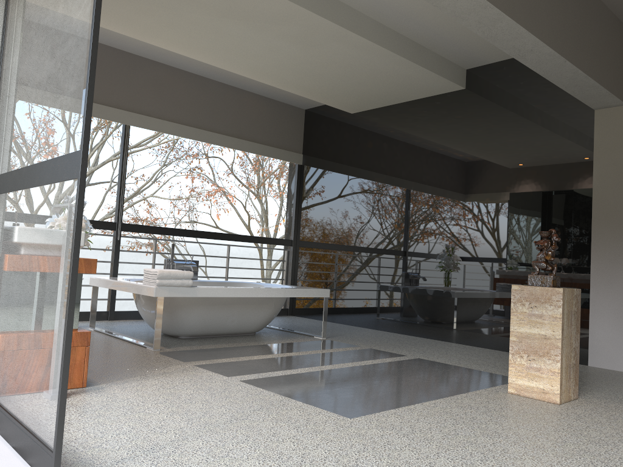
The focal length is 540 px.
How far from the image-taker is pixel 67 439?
7.03ft

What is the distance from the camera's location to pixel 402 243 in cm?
639

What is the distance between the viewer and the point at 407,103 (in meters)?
6.52

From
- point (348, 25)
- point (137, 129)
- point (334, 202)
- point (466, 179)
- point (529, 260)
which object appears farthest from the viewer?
point (137, 129)

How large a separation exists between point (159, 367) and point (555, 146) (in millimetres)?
4083

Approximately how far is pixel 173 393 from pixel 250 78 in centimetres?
402

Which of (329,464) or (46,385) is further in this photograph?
(46,385)

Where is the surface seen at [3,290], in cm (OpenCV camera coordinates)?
(-136, 28, 239)

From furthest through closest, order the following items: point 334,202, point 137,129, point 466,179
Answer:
1. point 137,129
2. point 334,202
3. point 466,179

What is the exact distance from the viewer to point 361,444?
229 cm

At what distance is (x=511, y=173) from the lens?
18.0ft

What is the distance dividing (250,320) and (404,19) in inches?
124

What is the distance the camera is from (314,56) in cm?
530

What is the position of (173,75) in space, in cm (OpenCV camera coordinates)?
(-165, -182, 644)

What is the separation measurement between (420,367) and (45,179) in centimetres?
312

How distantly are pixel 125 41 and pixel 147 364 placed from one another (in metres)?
3.69

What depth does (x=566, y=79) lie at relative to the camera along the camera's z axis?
4222 mm

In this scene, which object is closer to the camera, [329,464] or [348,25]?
[329,464]

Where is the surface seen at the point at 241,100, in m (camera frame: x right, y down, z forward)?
(-0.92, -1.69, 7.12)

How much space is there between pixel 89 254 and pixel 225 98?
269 centimetres

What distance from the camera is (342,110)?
289 inches

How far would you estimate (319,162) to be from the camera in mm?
7565

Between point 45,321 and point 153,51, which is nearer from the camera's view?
point 45,321
